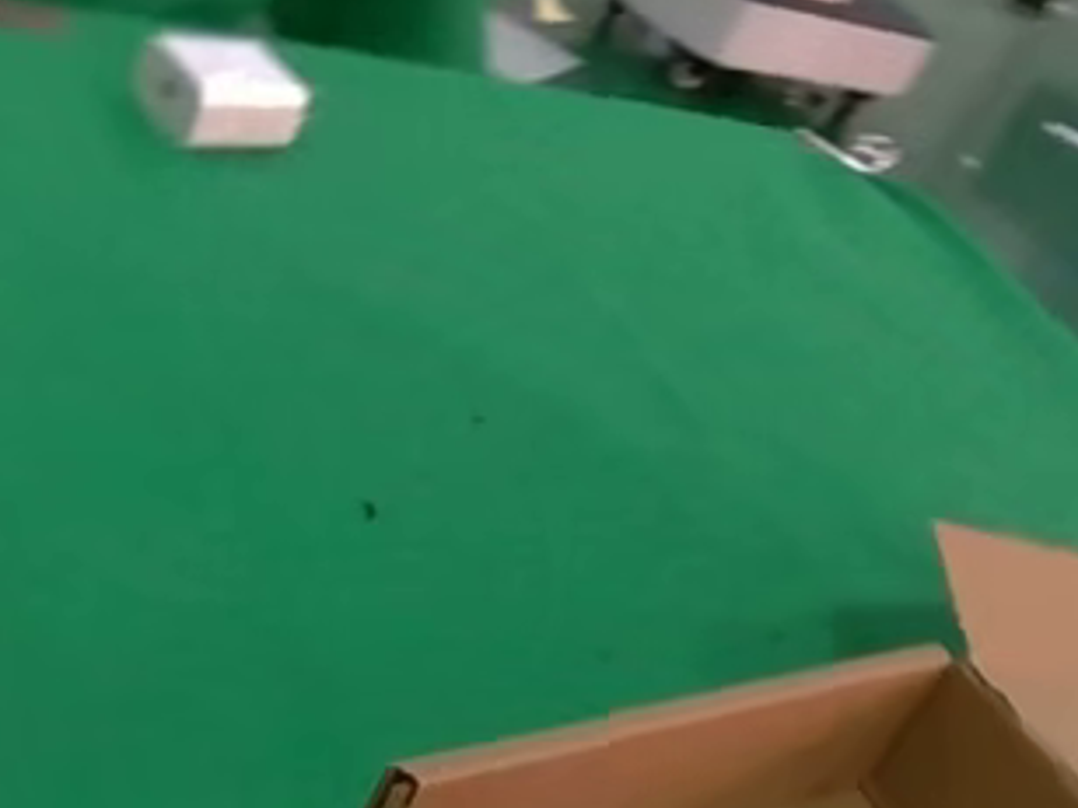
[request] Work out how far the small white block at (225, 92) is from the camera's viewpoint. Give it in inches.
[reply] 21.3 inches
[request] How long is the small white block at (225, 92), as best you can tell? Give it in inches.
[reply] 2.8 inches
